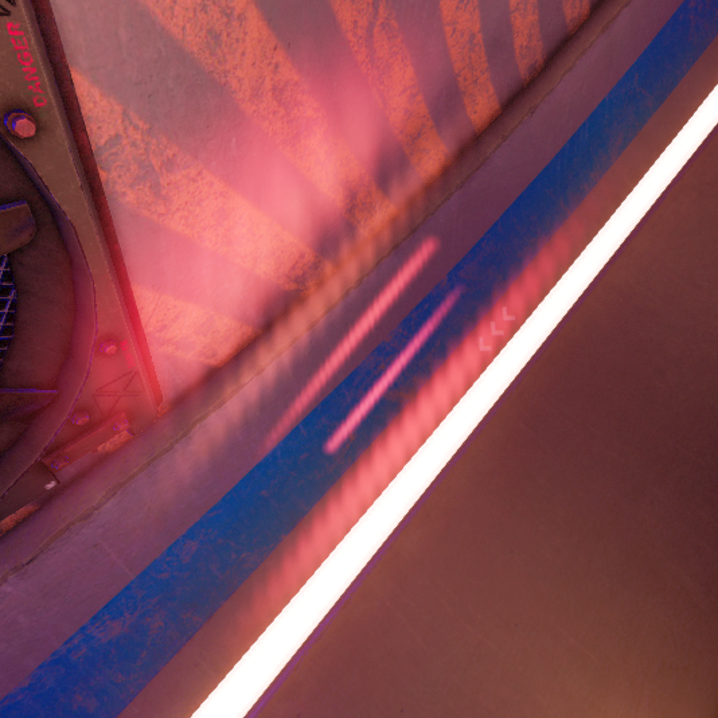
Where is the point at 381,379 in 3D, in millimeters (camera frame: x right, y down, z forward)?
(499, 449, 9354)

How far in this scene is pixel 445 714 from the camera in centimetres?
752

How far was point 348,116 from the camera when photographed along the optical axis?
6448mm

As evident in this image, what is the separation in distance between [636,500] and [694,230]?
7.46m

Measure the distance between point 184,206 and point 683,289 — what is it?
1189 centimetres

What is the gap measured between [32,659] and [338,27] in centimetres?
930

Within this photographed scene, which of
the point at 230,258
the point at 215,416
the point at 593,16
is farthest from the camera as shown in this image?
the point at 593,16

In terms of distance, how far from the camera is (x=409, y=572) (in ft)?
28.1

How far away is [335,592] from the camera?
8.72 metres

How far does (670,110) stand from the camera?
1168 cm

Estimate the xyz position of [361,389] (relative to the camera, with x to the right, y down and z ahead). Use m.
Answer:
(0.06, 0.63, 9.06)

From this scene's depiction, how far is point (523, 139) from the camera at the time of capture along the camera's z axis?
31.4ft

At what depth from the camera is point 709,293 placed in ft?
35.2

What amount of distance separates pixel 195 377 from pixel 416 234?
4.91 metres

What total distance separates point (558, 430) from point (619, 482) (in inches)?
63.7

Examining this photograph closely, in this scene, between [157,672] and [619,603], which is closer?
[157,672]

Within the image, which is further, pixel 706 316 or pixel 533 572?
pixel 706 316

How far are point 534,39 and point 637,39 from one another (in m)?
3.90

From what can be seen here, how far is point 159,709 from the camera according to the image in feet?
22.7

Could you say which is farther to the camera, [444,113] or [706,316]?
[706,316]

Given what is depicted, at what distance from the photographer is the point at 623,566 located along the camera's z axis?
8627mm

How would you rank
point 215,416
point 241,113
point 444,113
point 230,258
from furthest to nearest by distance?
point 444,113 → point 215,416 → point 230,258 → point 241,113

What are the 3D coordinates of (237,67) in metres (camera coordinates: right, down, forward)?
(-1.32, -3.18, 4.75)
